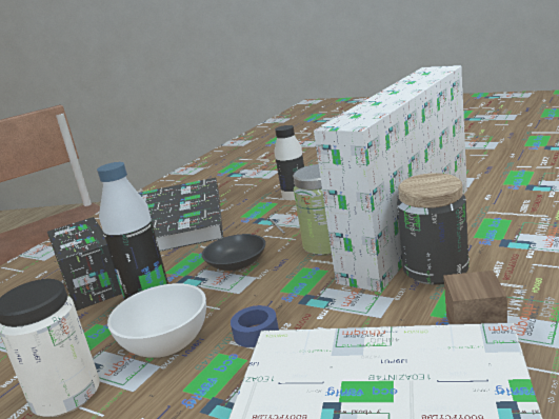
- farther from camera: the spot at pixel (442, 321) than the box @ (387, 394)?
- yes
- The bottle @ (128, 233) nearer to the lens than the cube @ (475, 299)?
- no
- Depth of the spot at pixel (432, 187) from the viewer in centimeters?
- 61.8 centimeters
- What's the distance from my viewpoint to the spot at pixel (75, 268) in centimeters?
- 71.1 centimeters
